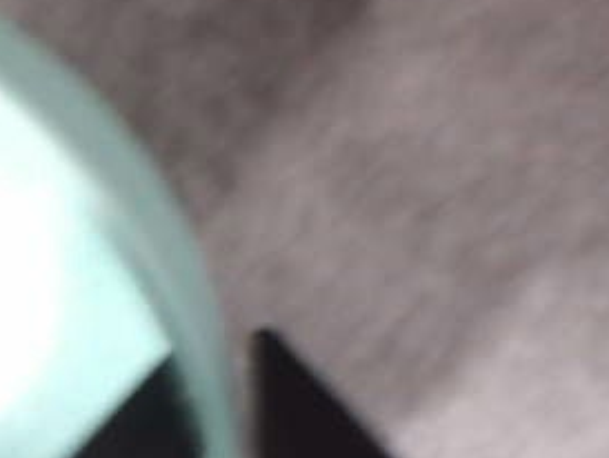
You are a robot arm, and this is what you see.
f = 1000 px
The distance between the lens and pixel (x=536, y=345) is 142mm.
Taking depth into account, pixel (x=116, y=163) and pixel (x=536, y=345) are 63mm apart.
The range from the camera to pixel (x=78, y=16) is 133mm.
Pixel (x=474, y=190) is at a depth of 135mm.
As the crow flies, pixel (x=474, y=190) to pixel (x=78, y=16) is 58mm.
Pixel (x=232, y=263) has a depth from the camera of 144mm.
